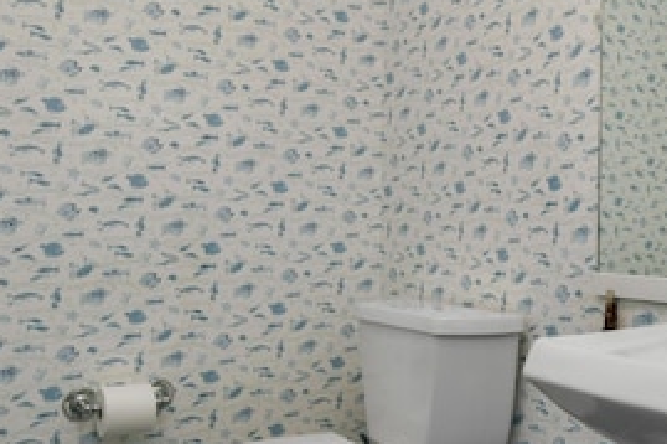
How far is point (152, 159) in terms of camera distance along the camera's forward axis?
200 centimetres

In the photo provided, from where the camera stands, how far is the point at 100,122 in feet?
6.41

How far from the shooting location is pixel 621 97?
1.47m

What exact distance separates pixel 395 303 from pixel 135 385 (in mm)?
609

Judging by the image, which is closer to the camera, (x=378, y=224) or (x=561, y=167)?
(x=561, y=167)

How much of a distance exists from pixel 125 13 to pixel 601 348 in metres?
1.41

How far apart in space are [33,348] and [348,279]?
75 centimetres

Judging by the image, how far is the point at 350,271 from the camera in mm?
2210

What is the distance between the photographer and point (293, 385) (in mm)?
2144

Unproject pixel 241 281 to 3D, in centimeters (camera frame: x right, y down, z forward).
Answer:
(-21, 15, 208)

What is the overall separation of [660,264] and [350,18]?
1.18 meters

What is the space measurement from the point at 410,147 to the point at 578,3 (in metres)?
0.69

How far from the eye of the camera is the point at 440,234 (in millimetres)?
2008

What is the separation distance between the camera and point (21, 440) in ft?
6.20

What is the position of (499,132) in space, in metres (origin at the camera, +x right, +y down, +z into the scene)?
(0.39, -0.21, 1.81)

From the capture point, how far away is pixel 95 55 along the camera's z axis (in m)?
1.95

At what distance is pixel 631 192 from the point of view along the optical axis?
1.45m

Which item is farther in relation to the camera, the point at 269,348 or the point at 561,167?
the point at 269,348

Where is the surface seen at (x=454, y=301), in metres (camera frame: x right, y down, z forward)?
(0.30, 0.20, 1.94)

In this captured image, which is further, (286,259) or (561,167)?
(286,259)

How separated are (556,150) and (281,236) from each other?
797 millimetres
